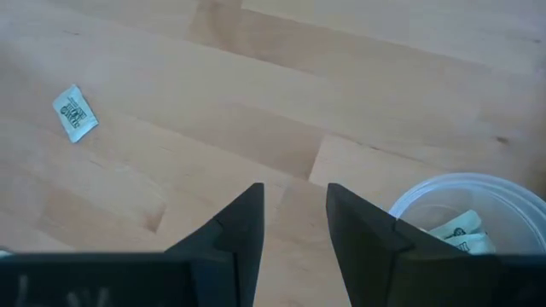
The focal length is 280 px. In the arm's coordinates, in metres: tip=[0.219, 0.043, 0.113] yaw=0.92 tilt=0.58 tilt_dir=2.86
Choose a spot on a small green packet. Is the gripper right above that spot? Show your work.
Small green packet: pixel (77, 116)
Where the gripper would land: (321, 201)
Error right in the picture: about -0.257 m
Error up in the picture: about 0.091 m
Picture right, in the arm's axes = (cos(yaw), sin(yaw)) = (cos(0.92), sin(0.92)) = (0.606, 0.796)
Picture up, in the arm's axes = (-sin(yaw), cos(yaw)) = (-0.796, 0.606)
Move = error right * picture right + error up * picture up = -0.257 * (0.606, 0.796) + 0.091 * (-0.796, 0.606) = (-0.228, -0.149) m
New position = tip + move = (0.219, 0.043) + (-0.228, -0.149) = (-0.009, -0.106) m
Distance to move = sqrt((-0.228)^2 + (-0.149)^2) = 0.272 m
Lined up (within 0.02 m)? 0.272 >= 0.02, so no
